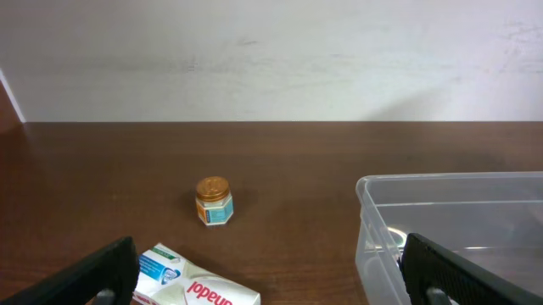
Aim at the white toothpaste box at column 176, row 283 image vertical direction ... down
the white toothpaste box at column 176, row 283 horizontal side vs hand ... left
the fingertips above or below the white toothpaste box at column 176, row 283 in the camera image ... above
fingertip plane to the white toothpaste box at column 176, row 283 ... 9.3 centimeters
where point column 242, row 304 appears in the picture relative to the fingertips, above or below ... below
